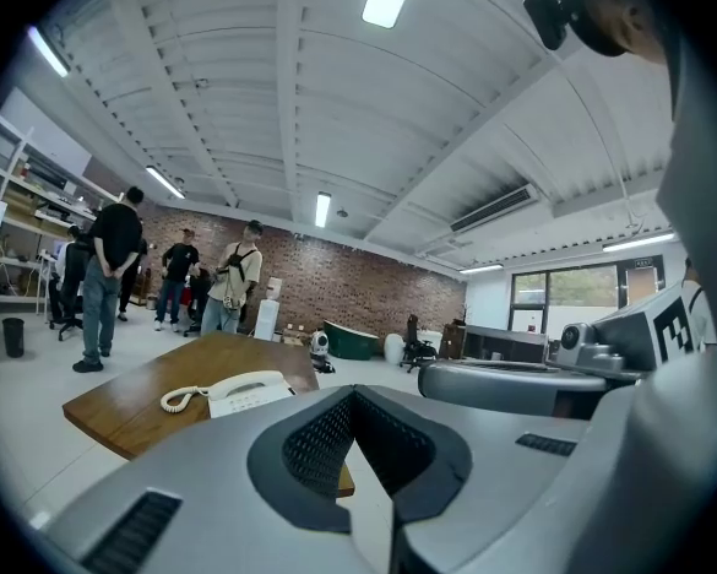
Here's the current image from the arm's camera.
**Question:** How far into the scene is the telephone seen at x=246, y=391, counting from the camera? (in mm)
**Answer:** The telephone seen at x=246, y=391 sits about 358 millimetres away.

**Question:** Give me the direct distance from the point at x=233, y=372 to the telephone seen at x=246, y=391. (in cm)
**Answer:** Approximately 27.8 centimetres.

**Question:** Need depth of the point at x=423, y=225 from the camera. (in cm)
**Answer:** I'd say 318.2 centimetres.

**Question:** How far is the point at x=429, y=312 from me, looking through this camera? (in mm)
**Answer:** About 4384 millimetres.

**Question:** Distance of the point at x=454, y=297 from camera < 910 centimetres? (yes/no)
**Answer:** Yes

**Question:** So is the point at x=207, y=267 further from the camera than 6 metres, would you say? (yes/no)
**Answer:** No

